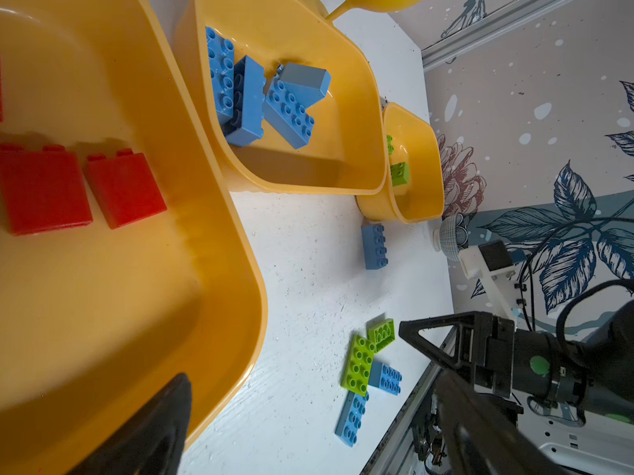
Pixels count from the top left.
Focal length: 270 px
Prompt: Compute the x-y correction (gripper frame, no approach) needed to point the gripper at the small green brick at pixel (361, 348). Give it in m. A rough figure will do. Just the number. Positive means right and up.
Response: +0.07, -0.20

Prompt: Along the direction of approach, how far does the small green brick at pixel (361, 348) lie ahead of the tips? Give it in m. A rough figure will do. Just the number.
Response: 0.19

